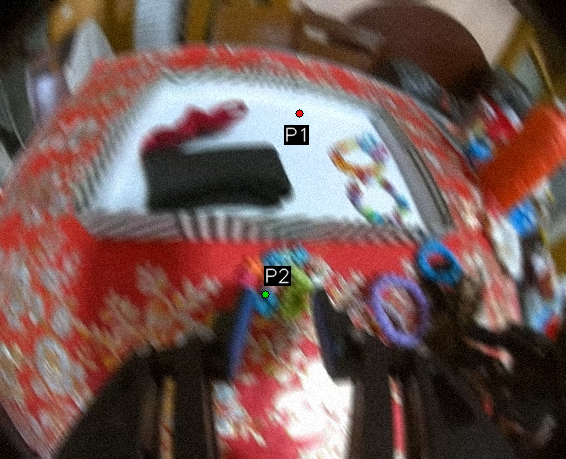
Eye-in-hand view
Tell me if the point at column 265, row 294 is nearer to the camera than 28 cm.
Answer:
Yes
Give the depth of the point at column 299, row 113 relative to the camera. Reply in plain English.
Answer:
From the viewpoint of this photo, the point at column 299, row 113 is 24.7 cm away.
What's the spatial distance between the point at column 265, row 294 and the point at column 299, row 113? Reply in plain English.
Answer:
The distance separating the point at column 265, row 294 and the point at column 299, row 113 is roughly 23.0 cm.
